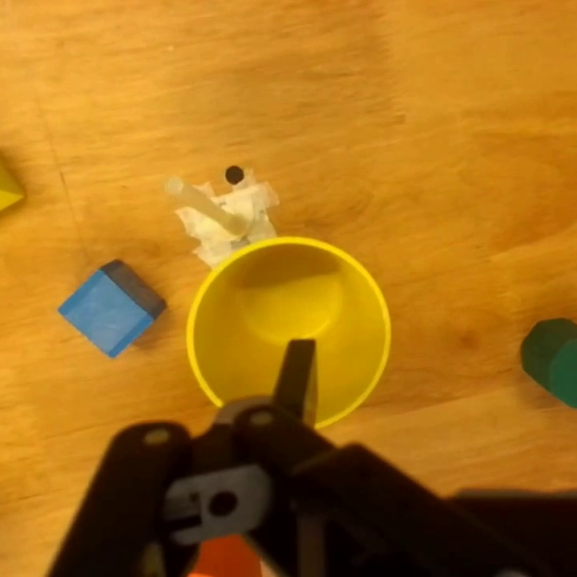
the blue block seen at x=111, y=309 est. width	3.6 centimetres
the yellow cup seen at x=289, y=291 to the blue block seen at x=111, y=309 straight line	8.4 centimetres
